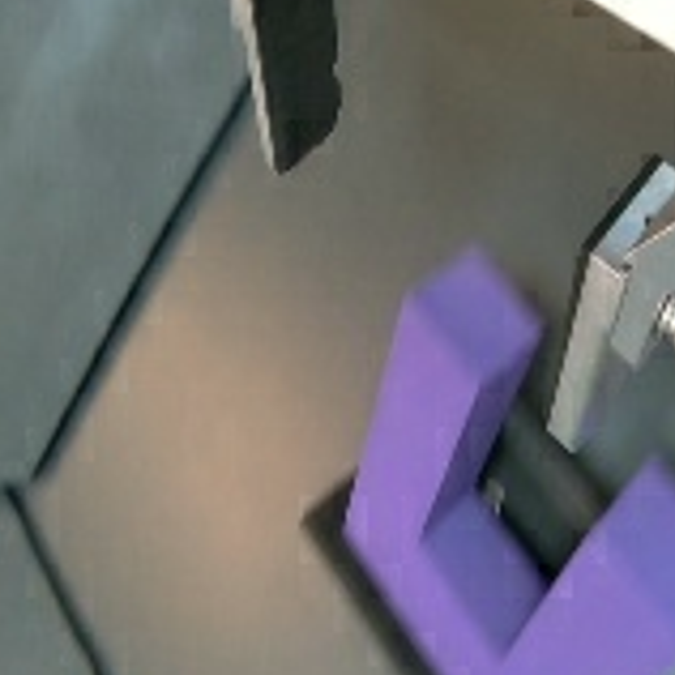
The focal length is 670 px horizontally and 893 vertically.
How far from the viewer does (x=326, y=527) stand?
26.3 centimetres

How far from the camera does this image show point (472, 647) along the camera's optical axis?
0.216 meters

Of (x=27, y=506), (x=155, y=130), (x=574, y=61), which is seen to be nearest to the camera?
(x=574, y=61)

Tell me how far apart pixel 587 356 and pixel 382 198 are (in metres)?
0.184

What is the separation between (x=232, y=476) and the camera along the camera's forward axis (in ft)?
1.075

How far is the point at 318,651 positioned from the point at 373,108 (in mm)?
187

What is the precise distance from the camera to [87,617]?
0.364 metres

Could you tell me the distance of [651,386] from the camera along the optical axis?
0.792 feet

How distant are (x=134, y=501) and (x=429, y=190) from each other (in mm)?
196

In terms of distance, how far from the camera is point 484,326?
7.46 inches

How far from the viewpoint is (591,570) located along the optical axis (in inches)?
6.41

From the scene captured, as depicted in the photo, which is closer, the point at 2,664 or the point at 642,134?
the point at 642,134

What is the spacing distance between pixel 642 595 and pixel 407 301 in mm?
85

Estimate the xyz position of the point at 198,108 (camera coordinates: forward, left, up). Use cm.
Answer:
(33.8, 6.7, 8.4)

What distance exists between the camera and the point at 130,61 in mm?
330

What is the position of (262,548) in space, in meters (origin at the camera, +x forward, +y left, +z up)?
(0.316, 0.035, -0.075)

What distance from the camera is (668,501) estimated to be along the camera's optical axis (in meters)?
0.169

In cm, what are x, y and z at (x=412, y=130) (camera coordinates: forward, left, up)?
(29.9, -3.4, 6.9)

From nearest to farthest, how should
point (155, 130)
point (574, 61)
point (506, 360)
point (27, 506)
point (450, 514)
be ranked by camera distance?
point (506, 360), point (450, 514), point (574, 61), point (155, 130), point (27, 506)

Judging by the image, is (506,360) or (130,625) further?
(130,625)

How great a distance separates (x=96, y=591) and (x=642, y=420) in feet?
0.932

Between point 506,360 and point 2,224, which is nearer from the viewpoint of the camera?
point 506,360

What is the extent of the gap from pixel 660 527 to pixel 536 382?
10.1cm
